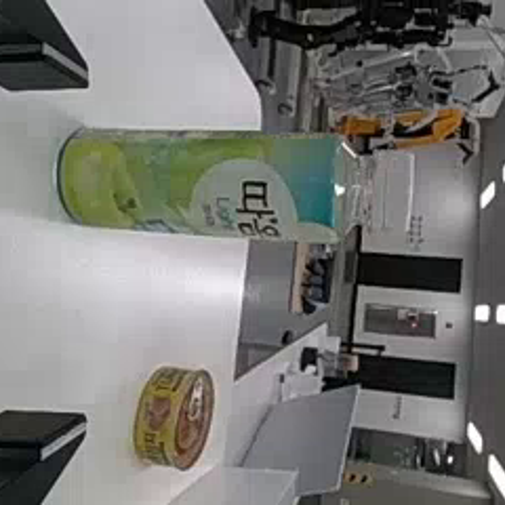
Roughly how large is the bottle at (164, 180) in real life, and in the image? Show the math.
Actual size ~ 15.9 cm
Edges: (57, 175), (355, 191)
Size in pixels = sqrt((355 - 57)**2 + (191 - 175)**2) = 298 px
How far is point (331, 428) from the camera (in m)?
0.95
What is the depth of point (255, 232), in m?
0.23
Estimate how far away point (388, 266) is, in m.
10.61
